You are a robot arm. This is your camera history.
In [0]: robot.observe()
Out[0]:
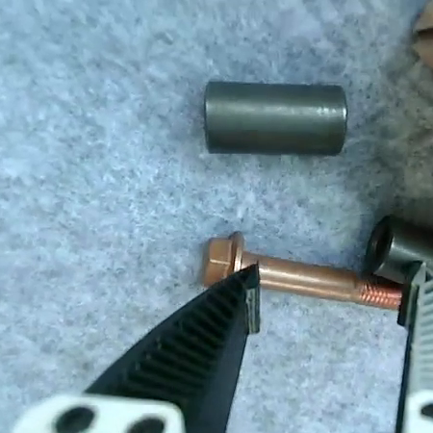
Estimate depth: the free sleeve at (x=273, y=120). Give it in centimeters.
10.2 cm
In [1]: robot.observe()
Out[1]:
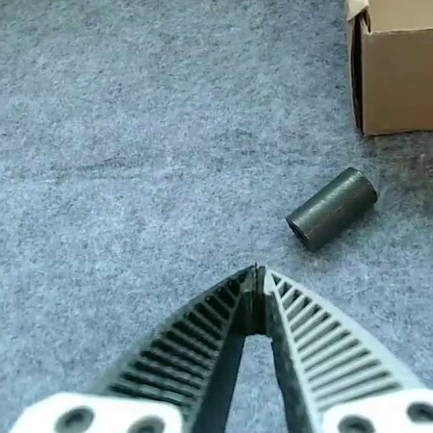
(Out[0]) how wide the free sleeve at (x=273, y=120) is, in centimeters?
1.7 cm
